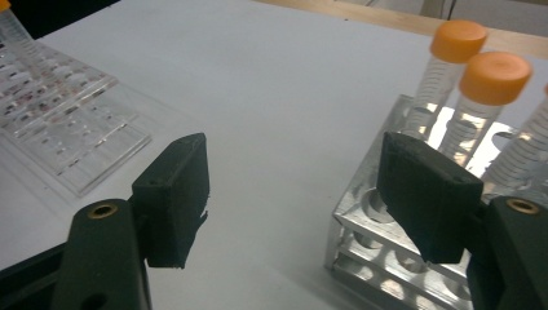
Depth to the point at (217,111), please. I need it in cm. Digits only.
29.5

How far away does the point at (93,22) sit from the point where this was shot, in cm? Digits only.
46.3

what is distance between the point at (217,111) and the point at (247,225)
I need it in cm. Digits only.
13.6

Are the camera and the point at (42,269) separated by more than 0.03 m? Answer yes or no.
yes

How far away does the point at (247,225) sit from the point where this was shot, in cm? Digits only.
21.0

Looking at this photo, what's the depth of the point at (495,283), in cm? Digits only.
6.1

